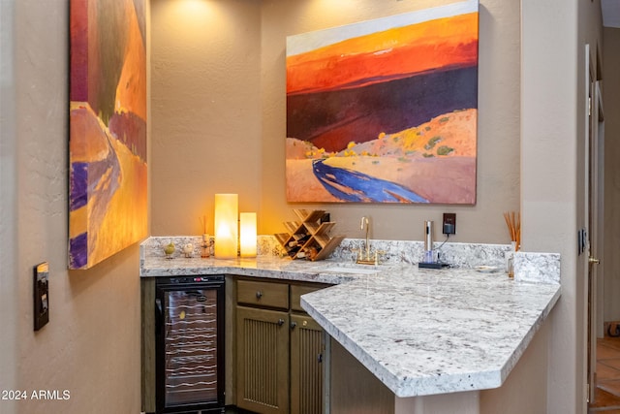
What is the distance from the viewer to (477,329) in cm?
137

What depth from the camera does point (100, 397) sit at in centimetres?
174

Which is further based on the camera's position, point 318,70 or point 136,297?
point 318,70

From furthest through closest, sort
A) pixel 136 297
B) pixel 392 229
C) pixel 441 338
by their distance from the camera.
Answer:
pixel 392 229 > pixel 136 297 > pixel 441 338

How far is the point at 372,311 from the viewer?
5.27ft

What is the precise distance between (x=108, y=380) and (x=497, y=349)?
1432 mm

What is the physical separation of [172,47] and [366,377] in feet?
9.61

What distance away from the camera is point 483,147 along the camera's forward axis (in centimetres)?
293

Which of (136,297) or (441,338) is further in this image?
(136,297)

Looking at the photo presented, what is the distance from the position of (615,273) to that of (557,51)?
12.6 ft

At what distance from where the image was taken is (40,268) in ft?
3.61

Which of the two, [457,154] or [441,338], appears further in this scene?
[457,154]

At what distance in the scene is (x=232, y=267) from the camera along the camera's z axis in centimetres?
304

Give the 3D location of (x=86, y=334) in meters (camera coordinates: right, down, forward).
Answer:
(-0.68, 0.39, 1.55)

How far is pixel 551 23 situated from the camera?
216 cm

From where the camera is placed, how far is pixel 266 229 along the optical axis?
12.3ft

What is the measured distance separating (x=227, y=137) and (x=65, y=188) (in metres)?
2.49

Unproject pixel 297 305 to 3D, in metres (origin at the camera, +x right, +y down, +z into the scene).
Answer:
(-0.07, 0.55, 2.83)

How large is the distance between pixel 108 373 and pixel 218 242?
1659mm

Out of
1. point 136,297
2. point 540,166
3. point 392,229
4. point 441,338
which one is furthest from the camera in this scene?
point 392,229

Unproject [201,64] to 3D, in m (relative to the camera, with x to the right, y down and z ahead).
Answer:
(-0.79, -1.04, 3.71)

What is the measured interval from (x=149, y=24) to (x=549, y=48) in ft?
8.75

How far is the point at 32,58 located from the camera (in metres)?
1.06
